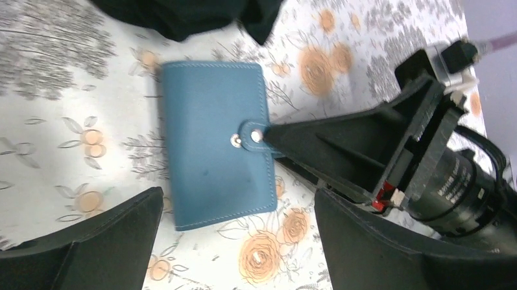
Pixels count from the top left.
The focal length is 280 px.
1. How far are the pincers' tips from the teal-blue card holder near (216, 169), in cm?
3.4cm.
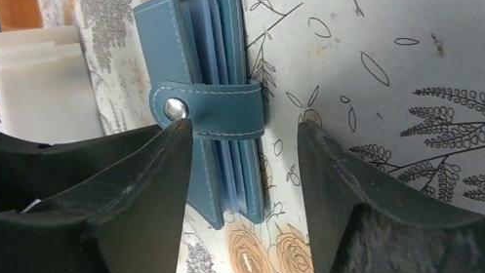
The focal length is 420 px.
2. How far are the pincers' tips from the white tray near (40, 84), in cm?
27.8cm.
